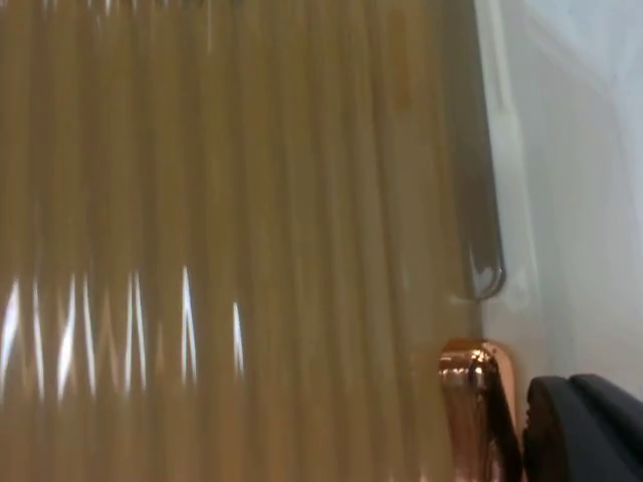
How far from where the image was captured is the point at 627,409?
101 millimetres

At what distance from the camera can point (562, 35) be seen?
0.252 meters

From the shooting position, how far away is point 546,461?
0.351ft

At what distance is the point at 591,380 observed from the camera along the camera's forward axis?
0.115m

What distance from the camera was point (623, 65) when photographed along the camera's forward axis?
238 mm

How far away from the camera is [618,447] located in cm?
9.0

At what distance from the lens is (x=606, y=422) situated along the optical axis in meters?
0.097

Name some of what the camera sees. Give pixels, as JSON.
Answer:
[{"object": "ribbed lid", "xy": [232, 231]}]
